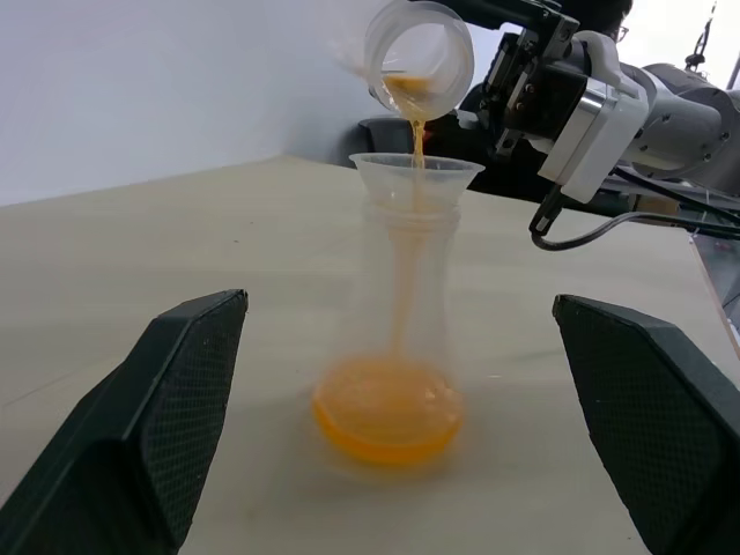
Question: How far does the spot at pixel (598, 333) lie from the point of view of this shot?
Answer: 8.5 centimetres

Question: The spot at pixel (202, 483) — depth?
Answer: 7.6 centimetres

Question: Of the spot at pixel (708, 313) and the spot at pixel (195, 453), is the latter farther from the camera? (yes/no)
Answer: no

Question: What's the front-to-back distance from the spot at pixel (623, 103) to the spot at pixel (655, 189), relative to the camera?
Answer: 9.4 centimetres

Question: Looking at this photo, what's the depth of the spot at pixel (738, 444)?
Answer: 5.7 centimetres

